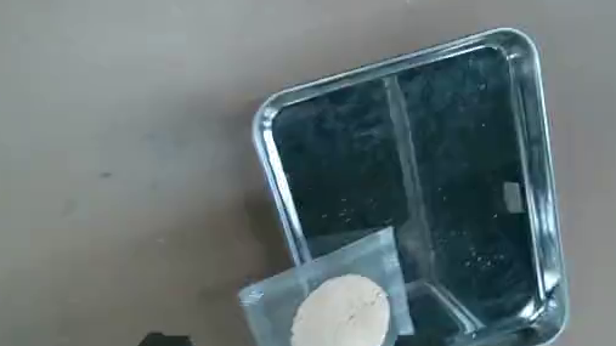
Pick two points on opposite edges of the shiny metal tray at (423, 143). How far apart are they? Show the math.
Real span ≈ 20.4 cm
Opposite edges: (291, 253), (552, 178)
Span in pixels = √((552 − 291)² + (253 − 178)²) = 272 px
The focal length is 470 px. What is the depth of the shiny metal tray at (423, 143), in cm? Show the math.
Distance = focal length × real span / span in pixels = 470 × 20.4 / 272 = 35.2 cm
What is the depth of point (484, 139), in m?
0.355
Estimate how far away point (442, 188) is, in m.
0.362
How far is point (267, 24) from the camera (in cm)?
31.1
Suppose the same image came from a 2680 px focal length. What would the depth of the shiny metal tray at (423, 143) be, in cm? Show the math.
Distance = focal length × real span / span in pixels = 2680 × 20.4 / 272 = 201.0 cm
